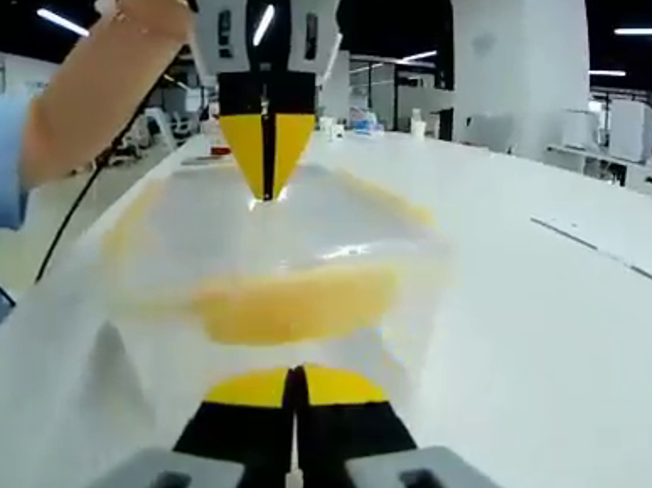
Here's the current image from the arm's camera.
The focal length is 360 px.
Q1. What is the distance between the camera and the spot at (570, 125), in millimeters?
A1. 2139 mm

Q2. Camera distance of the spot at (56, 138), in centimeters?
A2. 24.8 cm

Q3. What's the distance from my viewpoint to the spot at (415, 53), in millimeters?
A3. 4671 mm

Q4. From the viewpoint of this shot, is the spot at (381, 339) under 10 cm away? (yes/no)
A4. no

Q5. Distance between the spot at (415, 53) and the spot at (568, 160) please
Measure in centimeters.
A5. 320.5 cm

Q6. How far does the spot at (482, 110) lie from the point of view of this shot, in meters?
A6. 2.953 m

